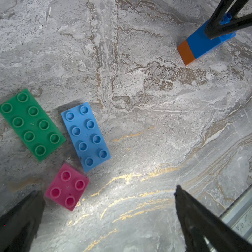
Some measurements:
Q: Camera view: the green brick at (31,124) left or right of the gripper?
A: left
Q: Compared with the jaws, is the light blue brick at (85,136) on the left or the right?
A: left
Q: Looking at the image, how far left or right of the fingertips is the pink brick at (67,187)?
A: left by 0.042 metres
